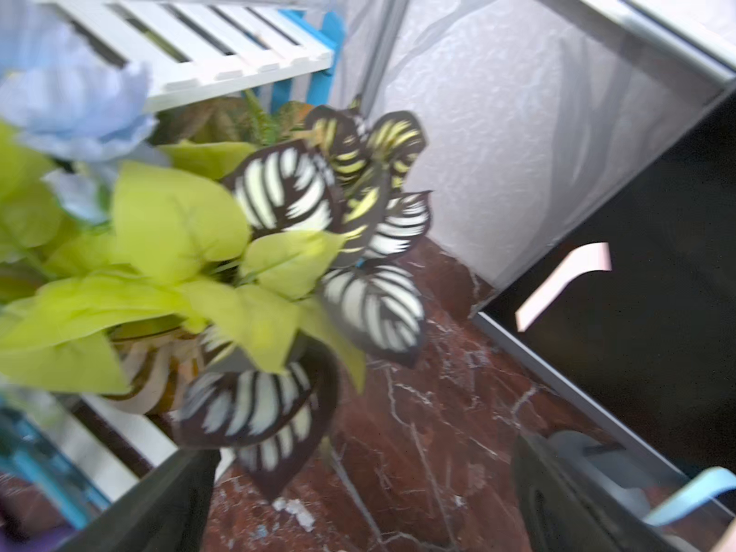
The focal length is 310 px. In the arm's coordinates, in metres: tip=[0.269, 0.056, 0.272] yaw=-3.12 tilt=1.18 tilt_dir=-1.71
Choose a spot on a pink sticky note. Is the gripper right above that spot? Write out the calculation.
Pink sticky note: pixel (589, 258)
Spot straight below the gripper: (265, 514)
Error right in the picture ≈ 0.157 m
Error up in the picture ≈ 0.116 m
Picture right, in the arm's axes = (cos(yaw), sin(yaw)) = (cos(-3.12), sin(-3.12)) = (-1.000, -0.022)
Picture up, in the arm's axes = (-sin(yaw), cos(yaw)) = (0.022, -1.000)
Move = error right * picture right + error up * picture up = 0.157 * (-1.000, -0.022) + 0.116 * (0.022, -1.000) = (-0.154, -0.119) m
Goal = tip + move = (0.269, 0.056) + (-0.154, -0.119) = (0.115, -0.063) m
Distance to move = sqrt((-0.154)^2 + (-0.119)^2) = 0.195 m
Lined up (within 0.02 m)? 0.195 >= 0.02, so no
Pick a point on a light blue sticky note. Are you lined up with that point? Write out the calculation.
Light blue sticky note: pixel (718, 479)
Spot straight below the gripper: (265, 514)
Error right in the picture ≈ 0.313 m
Error up in the picture ≈ 0.013 m
Picture right, in the arm's axes = (cos(yaw), sin(yaw)) = (cos(-3.12), sin(-3.12)) = (-1.000, -0.022)
Picture up, in the arm's axes = (-sin(yaw), cos(yaw)) = (0.022, -1.000)
Move = error right * picture right + error up * picture up = 0.313 * (-1.000, -0.022) + 0.013 * (0.022, -1.000) = (-0.313, -0.020) m
Goal = tip + move = (0.269, 0.056) + (-0.313, -0.020) = (-0.044, 0.036) m
Distance to move = sqrt((-0.313)^2 + (-0.020)^2) = 0.314 m
Lined up (within 0.02 m)? 0.314 >= 0.02, so no
